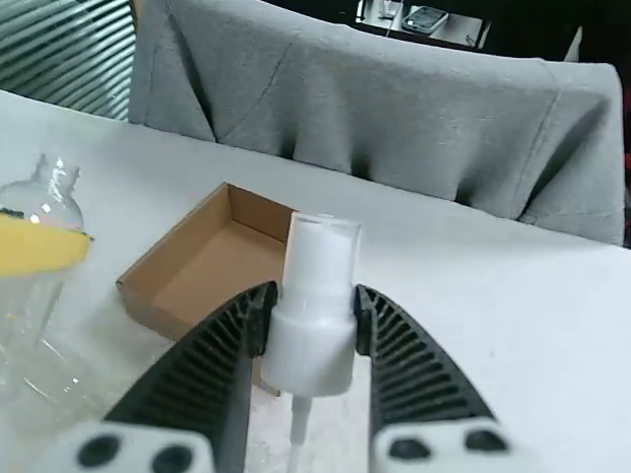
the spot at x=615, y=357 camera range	15.8 inches.
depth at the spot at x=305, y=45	17.1 inches.
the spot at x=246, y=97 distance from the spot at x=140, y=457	18.9 inches.
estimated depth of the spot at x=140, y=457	2.8 inches.
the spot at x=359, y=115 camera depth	18.6 inches.
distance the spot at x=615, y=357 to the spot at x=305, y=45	15.8 inches.
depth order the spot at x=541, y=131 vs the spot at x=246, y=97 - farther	The spot at x=246, y=97.
